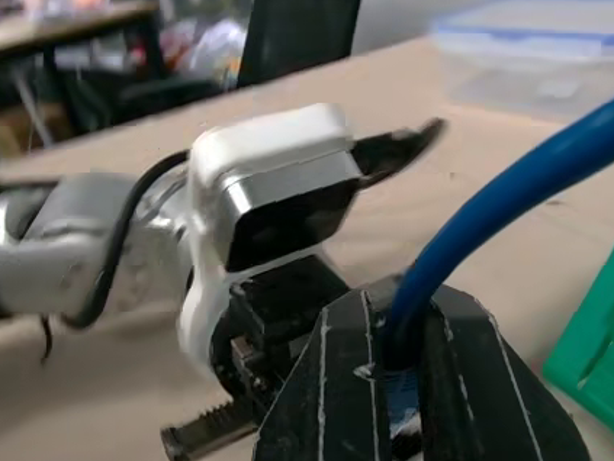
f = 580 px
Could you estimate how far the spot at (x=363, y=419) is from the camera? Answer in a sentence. The estimated depth of the spot at (x=363, y=419) from the camera is 6.2 centimeters.
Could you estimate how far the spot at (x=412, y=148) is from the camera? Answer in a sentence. The estimated depth of the spot at (x=412, y=148) from the camera is 20.6 centimeters.
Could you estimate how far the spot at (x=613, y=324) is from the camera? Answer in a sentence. The estimated depth of the spot at (x=613, y=324) from the camera is 17.6 centimeters.
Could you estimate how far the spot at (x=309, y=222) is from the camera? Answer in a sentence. The estimated depth of the spot at (x=309, y=222) from the camera is 17.8 centimeters.
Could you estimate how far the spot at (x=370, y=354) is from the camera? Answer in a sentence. The estimated depth of the spot at (x=370, y=354) from the camera is 7.2 centimeters.
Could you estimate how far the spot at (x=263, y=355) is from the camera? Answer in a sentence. The estimated depth of the spot at (x=263, y=355) from the camera is 17.7 centimeters.
